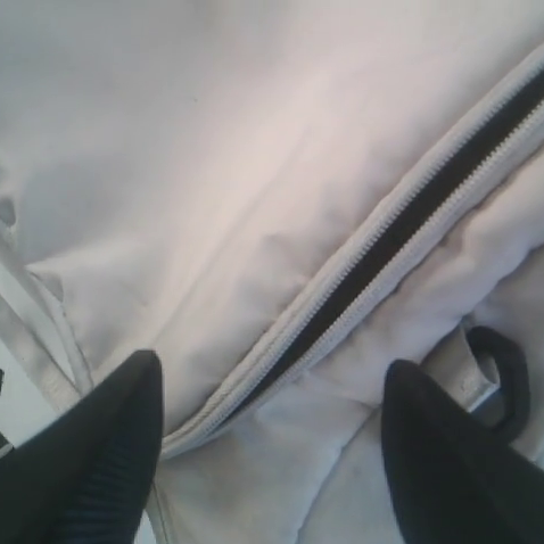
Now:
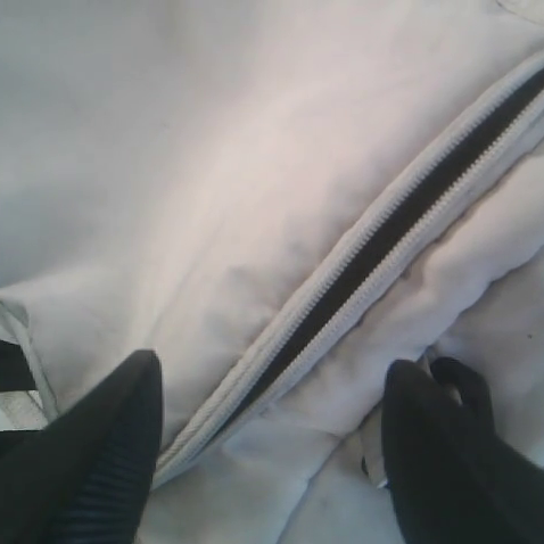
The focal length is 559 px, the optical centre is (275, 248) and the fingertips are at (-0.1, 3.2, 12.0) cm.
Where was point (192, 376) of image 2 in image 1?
[224, 341]
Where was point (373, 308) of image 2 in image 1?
[411, 275]
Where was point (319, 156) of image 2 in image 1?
[355, 124]
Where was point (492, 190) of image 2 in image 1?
[535, 155]
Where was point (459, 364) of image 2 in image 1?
[495, 334]
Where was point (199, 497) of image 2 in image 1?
[233, 463]
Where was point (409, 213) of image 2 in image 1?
[450, 178]
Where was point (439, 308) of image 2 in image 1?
[478, 276]
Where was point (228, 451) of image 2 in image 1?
[261, 417]
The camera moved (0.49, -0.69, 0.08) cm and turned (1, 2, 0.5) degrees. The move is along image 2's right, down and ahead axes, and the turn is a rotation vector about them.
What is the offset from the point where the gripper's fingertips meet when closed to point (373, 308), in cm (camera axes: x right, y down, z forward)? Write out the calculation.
Match in image 1: (411, 275)
Lens distortion: small
Corrected for the turn = (411, 275) rotated by (-1, -2, -0.5) degrees = (391, 283)
Disparity in y = 283 − 308 = -25 px
Pixels from centre = 283 − 248 = 35 px
Depth = (focal length × move down − pixels from centre × move ahead) / disparity = (559 × (-0.69) − 35 × 0.08) / (-25) = (-385.71 − 2.8) / (-25) = -388.51 / (-25) = 15.5 cm
Right of the camera = (x − centre x) × depth / focal length = (373 − 275) × 15.5 / 559 = 2.7 cm
Down from the camera = (y − centre y) × depth / focal length = (308 − 248) × 15.5 / 559 = 1.7 cm
From the fingertips = (right, down, depth) − fingertips = (2.7, 1.7, 15.5) − (-0.1, 3.2, 12.0) = (2.8, -1.5, 3.5) cm
Between the fingers? no
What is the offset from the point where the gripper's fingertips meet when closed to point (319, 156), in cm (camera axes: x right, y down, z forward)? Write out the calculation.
Match in image 1: (355, 124)
Lens distortion: small
Corrected for the turn = (355, 124) rotated by (-1, -2, -0.5) degrees = (334, 134)
Disparity in y = 134 − 156 = -22 px
Pixels from centre = 134 − 248 = -114 px
Depth = (focal length × move down − pixels from centre × move ahead) / disparity = (559 × (-0.69) − (-114) × 0.08) / (-22) = (-385.71 − (-9.12)) / (-22) = -376.59 / (-22) = 17.1 cm
Right of the camera = (x − centre x) × depth / focal length = (319 − 275) × 17.1 / 559 = 1.3 cm
Down from the camera = (y − centre y) × depth / focal length = (156 − 248) × 17.1 / 559 = -2.8 cm
From the fingertips = (right, down, depth) − fingertips = (1.3, -2.8, 17.1) − (-0.1, 3.2, 12.0) = (1.4, -6.0, 5.1) cm
Between the fingers? no
